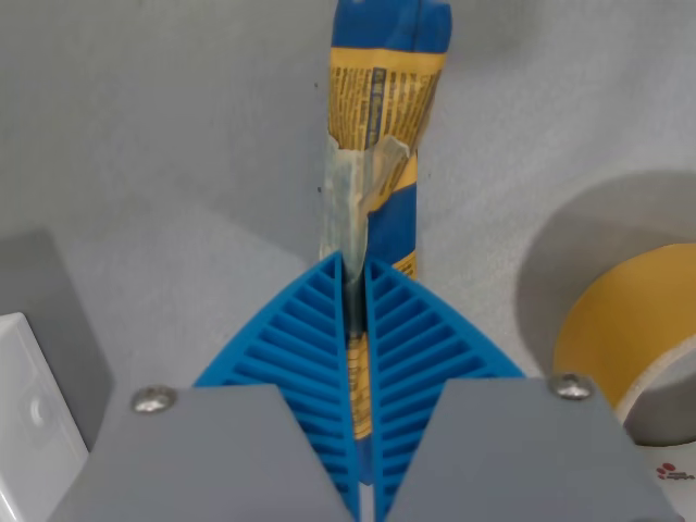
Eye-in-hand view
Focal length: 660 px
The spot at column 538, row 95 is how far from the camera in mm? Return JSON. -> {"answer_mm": 200}
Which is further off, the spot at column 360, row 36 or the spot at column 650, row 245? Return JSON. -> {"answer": "spot at column 650, row 245"}
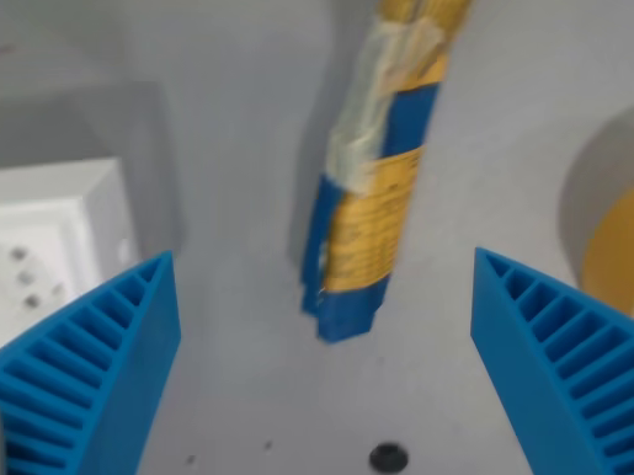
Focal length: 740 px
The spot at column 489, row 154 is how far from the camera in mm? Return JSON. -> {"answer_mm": 285}
